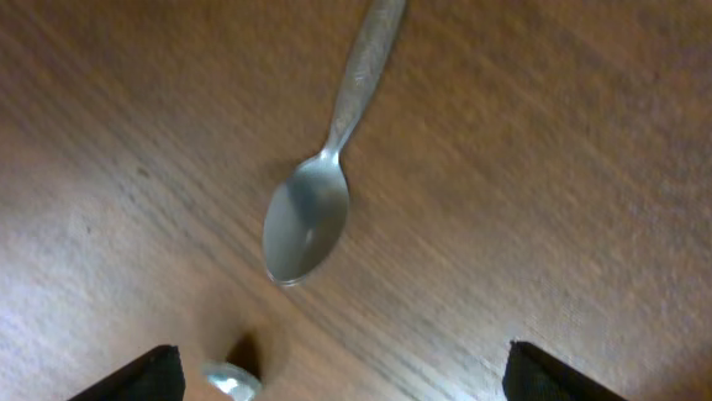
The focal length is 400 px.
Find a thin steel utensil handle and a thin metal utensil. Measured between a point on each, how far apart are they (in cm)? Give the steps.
Thin steel utensil handle: at (383, 20), depth ≈ 12.5 cm
Thin metal utensil: at (309, 207), depth ≈ 15.2 cm
Difference across the image ≈ 6.3 cm
Depth difference = 15.2 - 12.5 = 2.7 cm
Total distance = √(difference across the image² + depth difference²) = √(6.3² + 2.7²) = 6.9 cm
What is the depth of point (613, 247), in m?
0.137
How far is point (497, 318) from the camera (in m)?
0.154
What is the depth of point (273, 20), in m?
0.131
